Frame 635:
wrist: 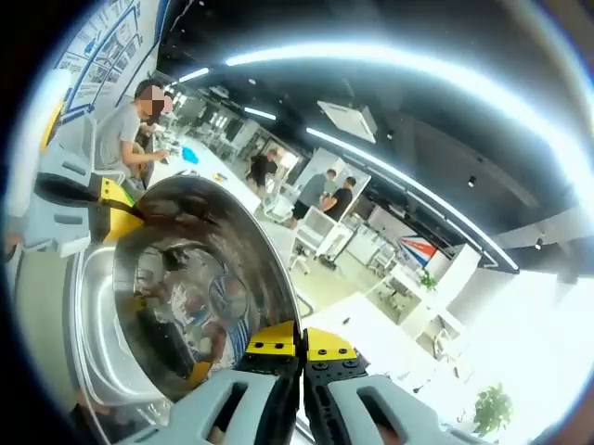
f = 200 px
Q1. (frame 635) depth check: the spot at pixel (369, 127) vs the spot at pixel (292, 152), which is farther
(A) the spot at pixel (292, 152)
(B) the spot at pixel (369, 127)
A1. A

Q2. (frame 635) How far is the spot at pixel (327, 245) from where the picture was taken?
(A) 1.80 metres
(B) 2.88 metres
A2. B

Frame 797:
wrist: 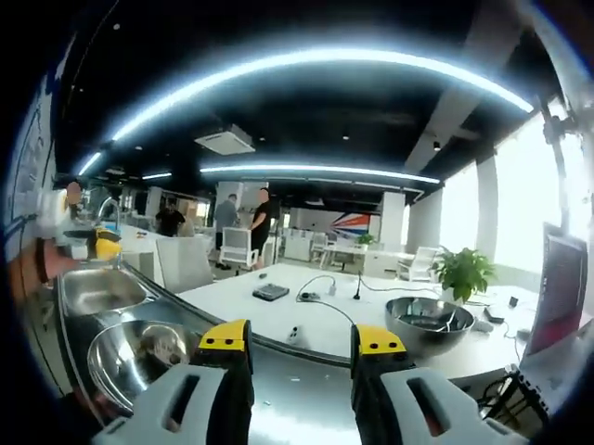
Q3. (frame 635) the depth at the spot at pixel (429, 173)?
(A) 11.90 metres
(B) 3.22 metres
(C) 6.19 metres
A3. B

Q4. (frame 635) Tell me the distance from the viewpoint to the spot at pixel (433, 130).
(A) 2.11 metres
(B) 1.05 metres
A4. A

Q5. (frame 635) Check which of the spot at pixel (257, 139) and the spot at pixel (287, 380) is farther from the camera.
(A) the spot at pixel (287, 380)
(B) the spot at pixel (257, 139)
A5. B

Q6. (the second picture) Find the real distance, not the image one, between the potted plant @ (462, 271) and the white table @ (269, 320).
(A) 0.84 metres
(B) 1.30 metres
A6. A

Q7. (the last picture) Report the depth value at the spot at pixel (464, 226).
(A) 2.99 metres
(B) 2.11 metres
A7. A

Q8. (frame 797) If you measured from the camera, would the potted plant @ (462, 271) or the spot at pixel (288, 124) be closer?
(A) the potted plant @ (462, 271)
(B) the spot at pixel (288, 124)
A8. A

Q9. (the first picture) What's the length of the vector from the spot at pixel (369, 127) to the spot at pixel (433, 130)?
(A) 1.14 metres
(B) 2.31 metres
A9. A

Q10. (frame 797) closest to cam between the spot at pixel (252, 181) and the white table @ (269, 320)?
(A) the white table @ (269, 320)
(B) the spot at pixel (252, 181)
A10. A

